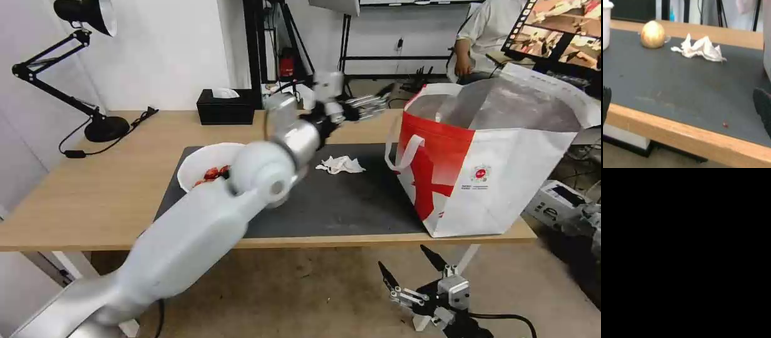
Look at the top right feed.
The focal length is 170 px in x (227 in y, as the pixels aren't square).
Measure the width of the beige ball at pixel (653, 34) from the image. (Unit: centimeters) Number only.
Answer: 7.6
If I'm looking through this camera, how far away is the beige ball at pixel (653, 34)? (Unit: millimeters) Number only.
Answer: 516
